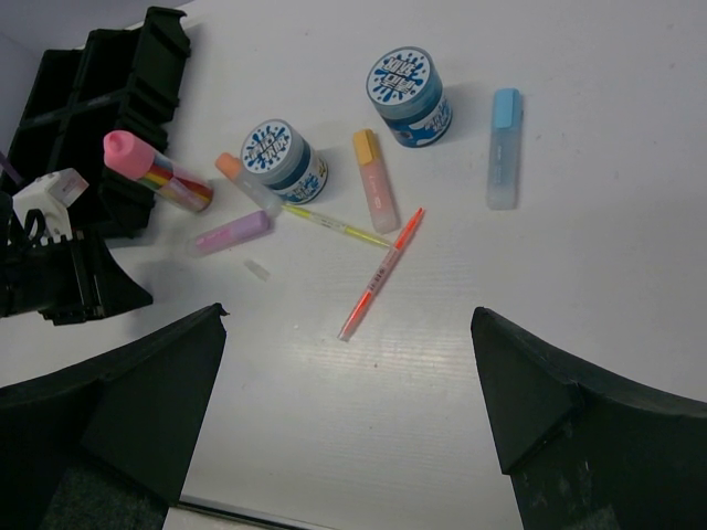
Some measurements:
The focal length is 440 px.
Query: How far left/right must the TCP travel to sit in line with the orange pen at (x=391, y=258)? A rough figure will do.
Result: 3 cm to the right.
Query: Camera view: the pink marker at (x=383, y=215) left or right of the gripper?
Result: Right.
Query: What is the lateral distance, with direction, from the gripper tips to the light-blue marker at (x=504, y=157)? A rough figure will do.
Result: 13 cm to the right.
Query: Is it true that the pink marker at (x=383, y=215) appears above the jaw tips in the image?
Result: Yes.
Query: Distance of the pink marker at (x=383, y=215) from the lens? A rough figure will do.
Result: Around 42 cm.
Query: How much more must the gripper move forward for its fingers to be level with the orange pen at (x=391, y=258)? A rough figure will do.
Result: Around 18 cm.
